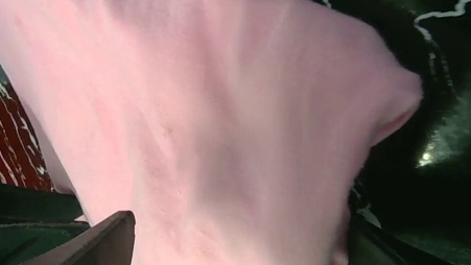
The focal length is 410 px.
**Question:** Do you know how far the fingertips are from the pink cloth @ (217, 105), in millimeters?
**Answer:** The gap from the gripper tips to the pink cloth @ (217, 105) is around 42 mm.

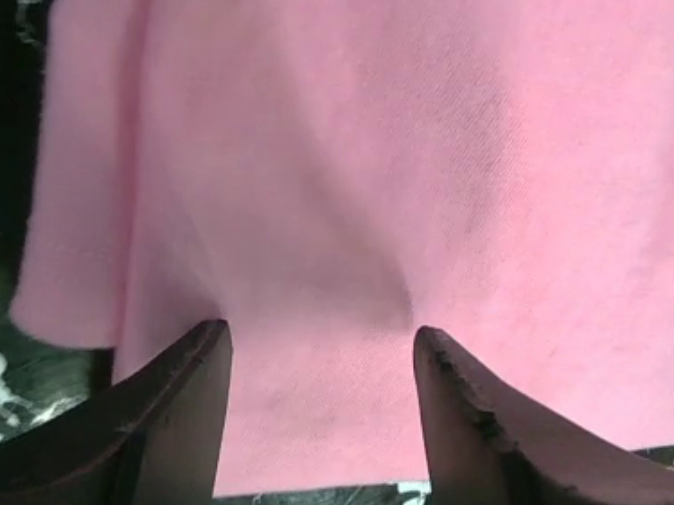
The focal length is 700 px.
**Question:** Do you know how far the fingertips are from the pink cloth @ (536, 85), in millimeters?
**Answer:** The gap from the gripper tips to the pink cloth @ (536, 85) is around 70 mm.

